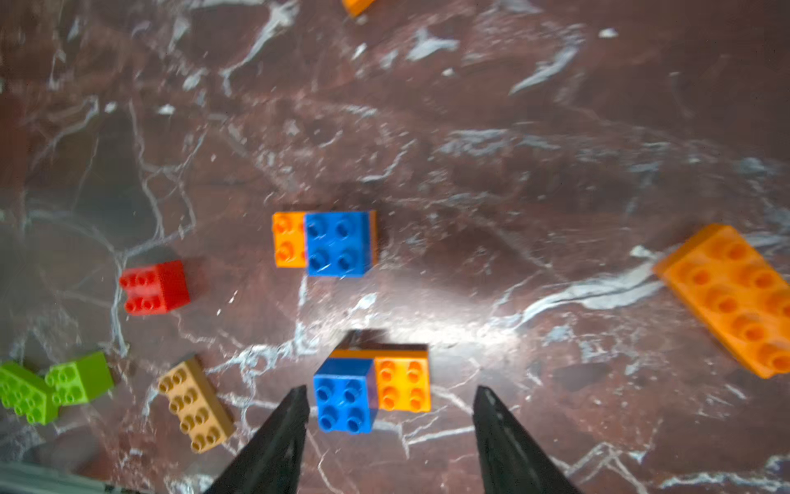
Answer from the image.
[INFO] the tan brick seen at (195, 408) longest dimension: 0.063m
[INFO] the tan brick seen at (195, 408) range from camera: 0.210m
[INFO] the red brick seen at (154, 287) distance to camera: 0.191m
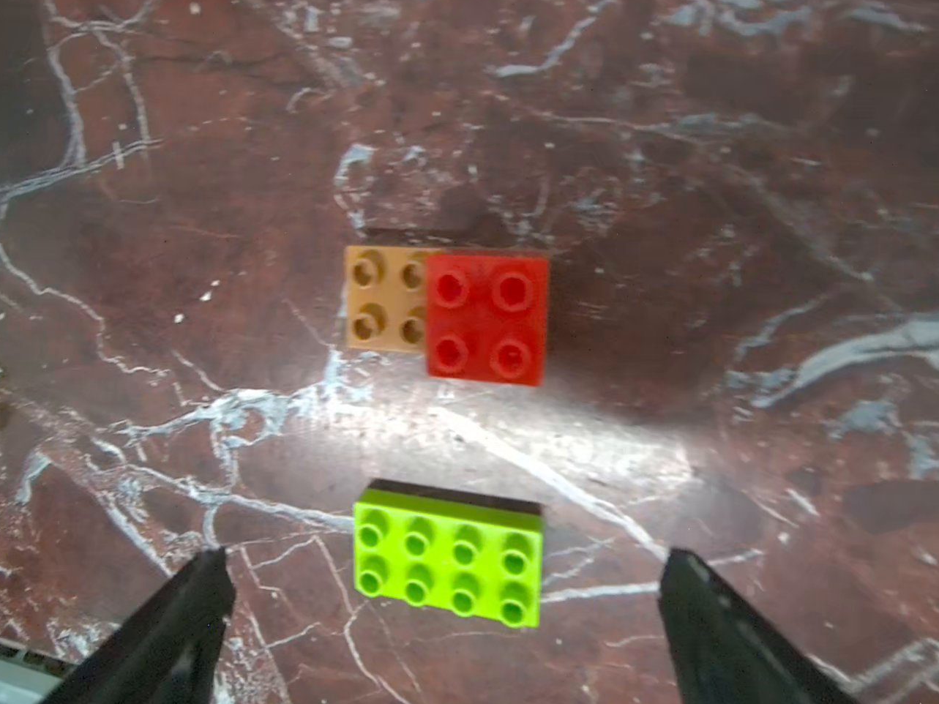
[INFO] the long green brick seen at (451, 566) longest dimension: 0.062m
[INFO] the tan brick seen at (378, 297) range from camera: 0.157m
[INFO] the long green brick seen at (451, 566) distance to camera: 0.166m
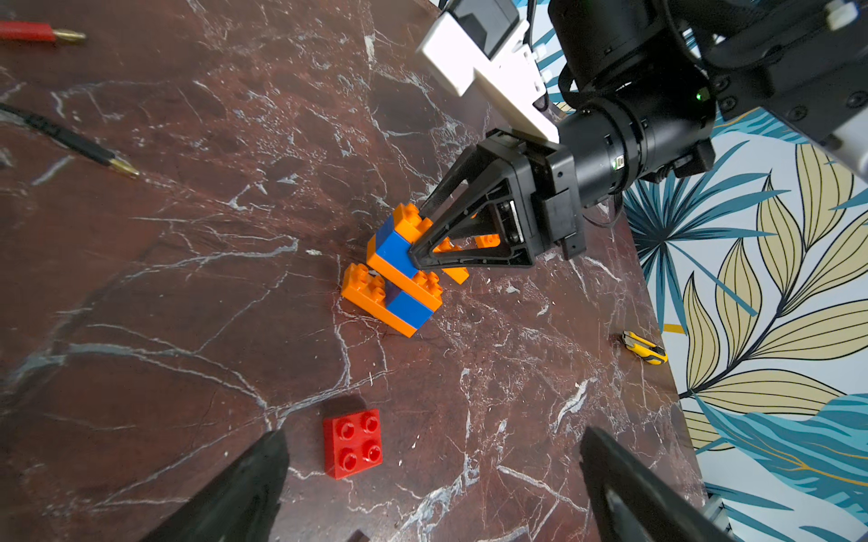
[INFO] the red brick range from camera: 0.191m
